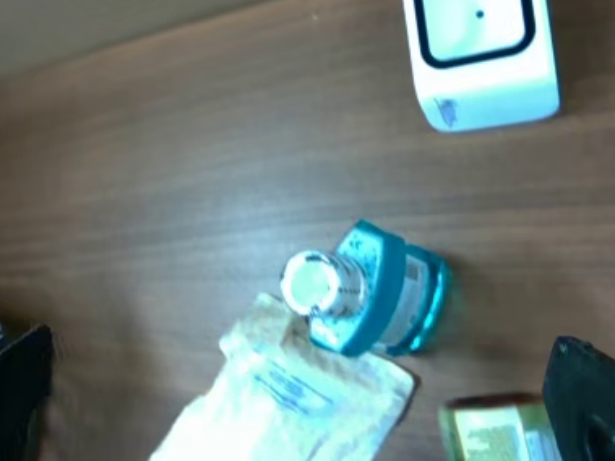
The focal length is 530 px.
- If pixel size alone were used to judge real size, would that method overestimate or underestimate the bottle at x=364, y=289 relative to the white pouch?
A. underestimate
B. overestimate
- B
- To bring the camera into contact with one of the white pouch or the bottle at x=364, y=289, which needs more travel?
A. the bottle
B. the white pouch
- B
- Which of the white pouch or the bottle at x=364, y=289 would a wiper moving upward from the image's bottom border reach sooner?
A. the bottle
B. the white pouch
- B
